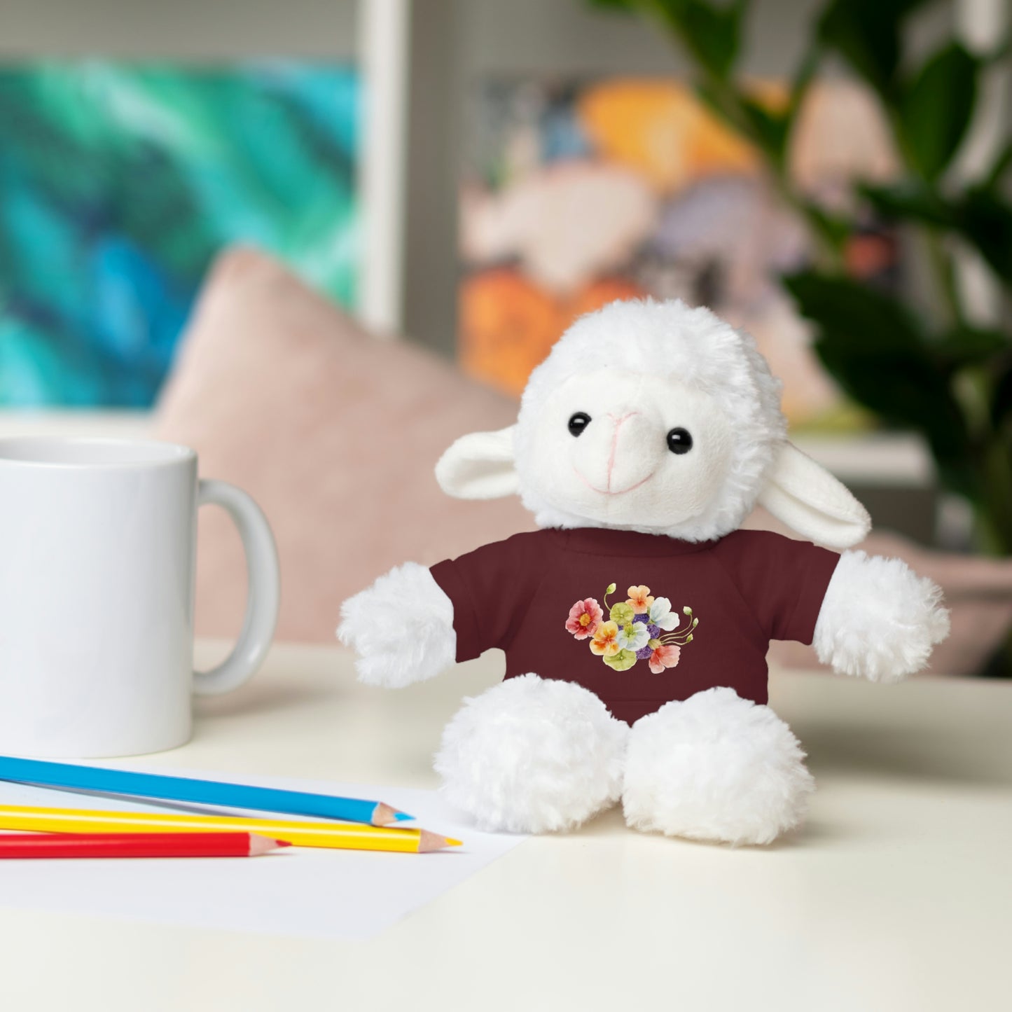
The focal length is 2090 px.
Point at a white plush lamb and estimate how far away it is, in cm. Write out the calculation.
Location: (641, 589)
Edge pixels: (536, 832), (743, 336)
Size in the image = √((743 - 536)² + (832 - 336)²) = 537 px
Actual size ≈ 16.3 cm
Depth = focal length · actual size / size in the image = 2090 · 16.3 / 537 = 63.4 cm
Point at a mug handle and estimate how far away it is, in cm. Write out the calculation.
Location: (256, 592)
Edge pixels: (242, 683), (248, 495)
Size in the image = √((248 - 242)² + (683 - 495)²) = 188 px
Actual size ≈ 6.8 cm
Depth = focal length · actual size / size in the image = 2090 · 6.8 / 188 = 75.6 cm
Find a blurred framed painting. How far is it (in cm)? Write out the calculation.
Location: (650, 218)
Edge pixels: (461, 215), (893, 236)
Size in the image = √((893 - 461)² + (236 - 215)²) = 433 px
Actual size ≈ 35.6 cm
Depth = focal length · actual size / size in the image = 2090 · 35.6 / 433 = 171.8 cm
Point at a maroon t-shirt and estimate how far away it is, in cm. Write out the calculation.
Location: (641, 609)
Edge pixels: (454, 609), (818, 609)
Size in the image = 818 - 454 = 364 px
Actual size ≈ 11.1 cm
Depth = focal length · actual size / size in the image = 2090 · 11.1 / 364 = 63.7 cm
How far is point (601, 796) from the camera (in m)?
0.61
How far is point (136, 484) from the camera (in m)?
0.67
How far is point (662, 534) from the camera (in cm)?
64.0
